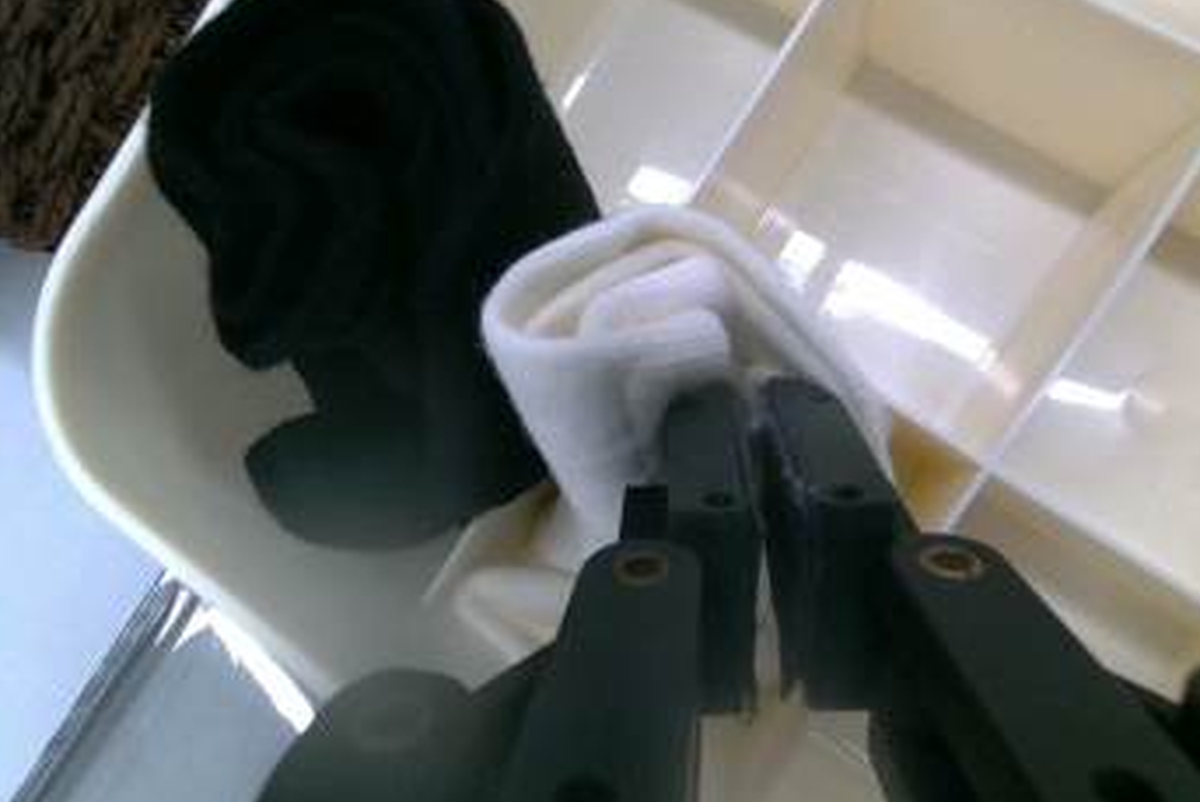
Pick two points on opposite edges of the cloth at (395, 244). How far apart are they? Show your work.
Real size ≈ 4.7 cm
Edges: (210, 304), (586, 183)
Size in pixels = √((586 - 210)² + (304 - 183)²) = 395 px
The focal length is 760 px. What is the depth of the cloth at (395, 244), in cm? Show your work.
Depth = focal length × real size / size in pixels = 760 × 4.7 / 395 = 9.0 cm
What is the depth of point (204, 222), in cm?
9.1
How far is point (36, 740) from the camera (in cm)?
18.5
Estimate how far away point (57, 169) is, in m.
0.172
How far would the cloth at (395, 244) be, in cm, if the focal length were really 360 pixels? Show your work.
Depth = focal length × real size / size in pixels = 360 × 4.7 / 395 = 4.3 cm
